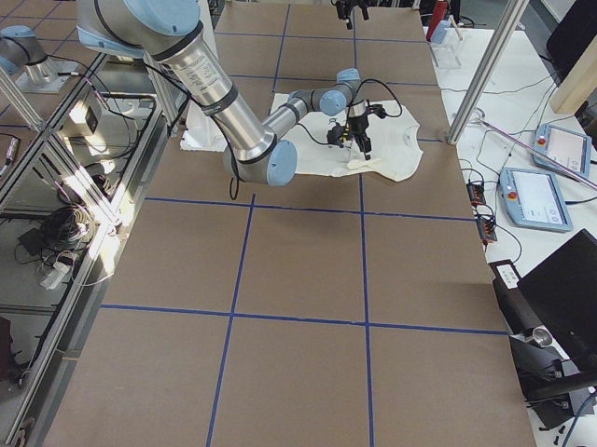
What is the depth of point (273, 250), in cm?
114.6
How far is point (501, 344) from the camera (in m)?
0.971
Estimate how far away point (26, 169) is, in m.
1.447
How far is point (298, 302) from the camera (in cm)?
104.2
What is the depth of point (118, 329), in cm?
99.4
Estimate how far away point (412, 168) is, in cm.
135.7
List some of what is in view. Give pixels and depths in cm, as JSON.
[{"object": "clear acrylic rack", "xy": [446, 44], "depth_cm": 193.3}, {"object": "wooden stick", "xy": [451, 17], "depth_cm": 194.3}, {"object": "white reacher grabber stick", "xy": [478, 115], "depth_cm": 170.9}, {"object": "small black electronics board", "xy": [476, 191], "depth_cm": 137.3}, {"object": "black laptop computer", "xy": [561, 292], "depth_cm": 87.0}, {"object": "white power strip", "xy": [59, 270], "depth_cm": 184.4}]
